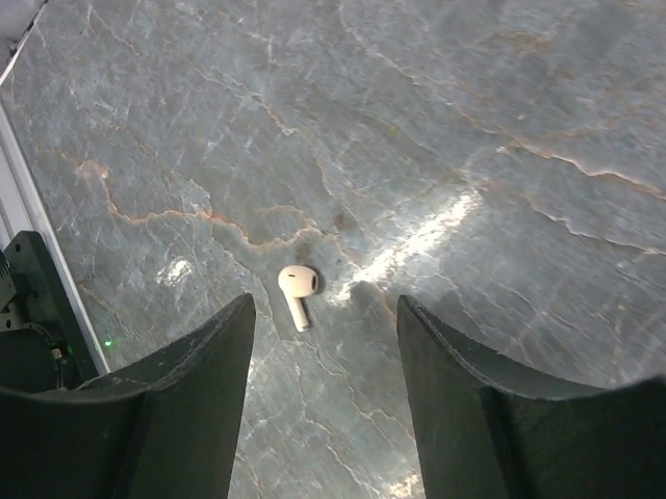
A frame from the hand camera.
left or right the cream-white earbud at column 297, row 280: left
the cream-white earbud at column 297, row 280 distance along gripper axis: 0.032 m
